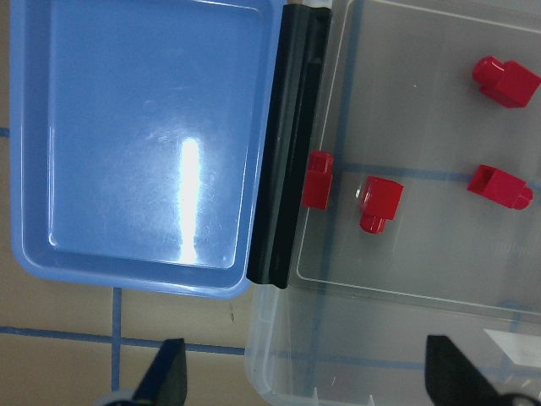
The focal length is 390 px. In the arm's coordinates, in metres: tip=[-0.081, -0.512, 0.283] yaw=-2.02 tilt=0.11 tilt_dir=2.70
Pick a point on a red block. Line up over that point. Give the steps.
Red block: pixel (508, 82)
Going straight down, the gripper lands at: (291, 258)
Gap right in the image ≈ 0.219 m
Gap up in the image ≈ 0.126 m
Image right, in the arm's axes = (cos(yaw), sin(yaw)) = (cos(-2.02), sin(-2.02)) = (-0.434, -0.901)
Image up, in the arm's axes = (-sin(yaw), cos(yaw)) = (0.901, -0.434)
Move = gap right × image right + gap up × image up = 0.219 × (-0.434, -0.901) + 0.126 × (0.901, -0.434) = (0.018, -0.252) m
New position = tip + move = (-0.081, -0.512) + (0.018, -0.252) = (-0.063, -0.764) m
Length of the move = √(0.018² + (-0.252)²) = 0.253 m
Lined up already (within 0.02 m)? 0.253 ≥ 0.02, so no
